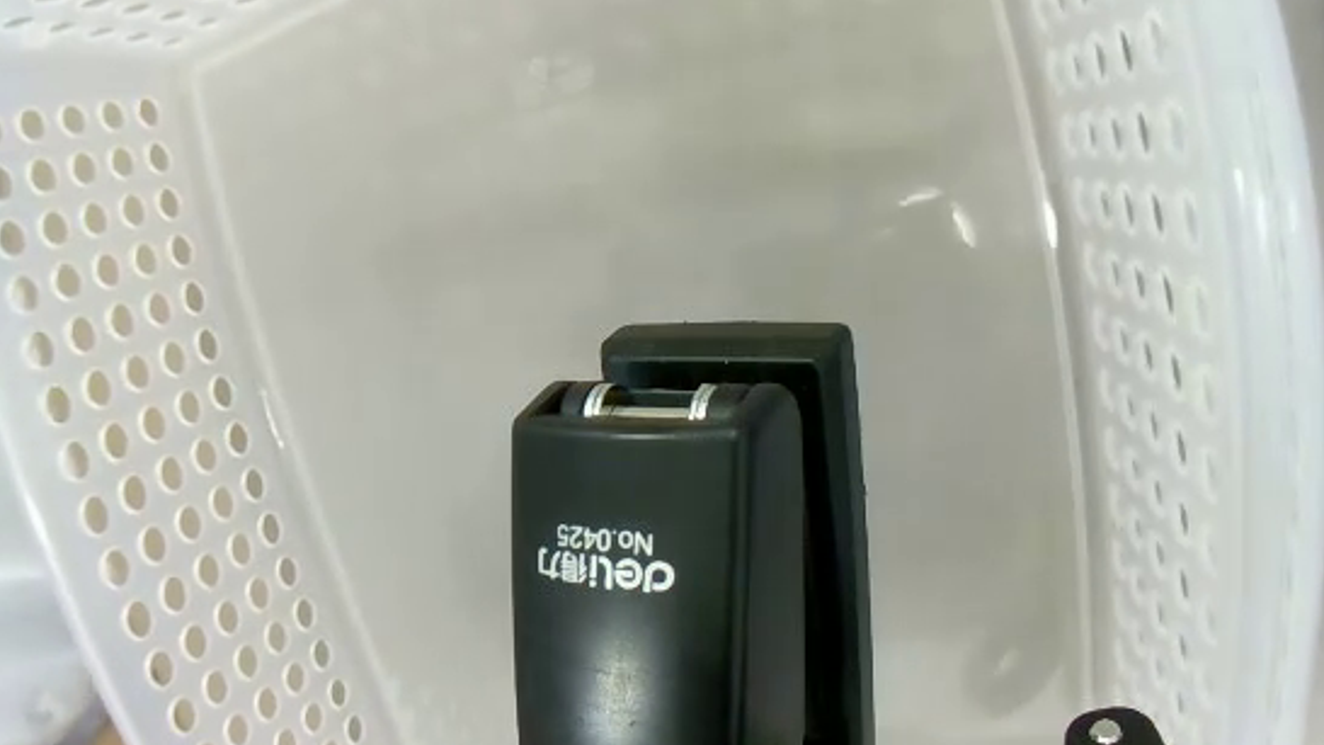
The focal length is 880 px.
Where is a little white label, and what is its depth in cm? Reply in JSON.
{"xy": [590, 556], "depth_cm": 9.0}
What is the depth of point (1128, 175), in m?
0.12
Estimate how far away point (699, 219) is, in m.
0.17
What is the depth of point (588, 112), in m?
0.17
